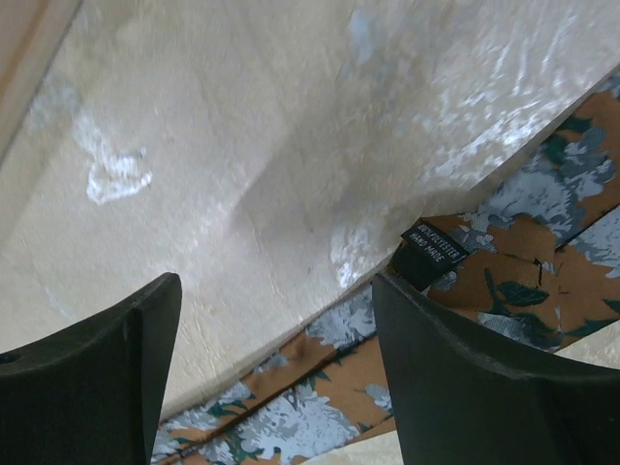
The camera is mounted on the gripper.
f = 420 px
Camera distance of the fabric seen at x=571, y=239? Answer: 14.2 cm.
Is the gripper currently to the right of the fabric seen at x=571, y=239, so that it must move left? Yes or no? Answer: No.
